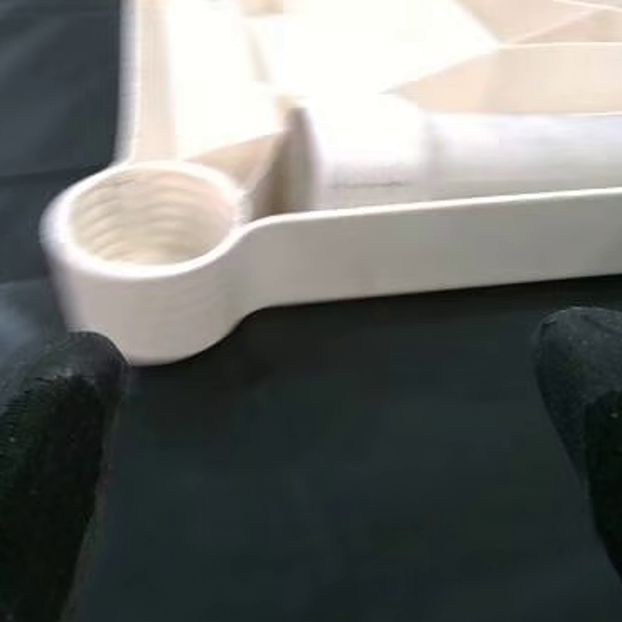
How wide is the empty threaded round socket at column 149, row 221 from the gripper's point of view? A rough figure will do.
about 5 cm
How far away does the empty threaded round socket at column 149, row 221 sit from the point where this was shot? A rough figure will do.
about 21 cm
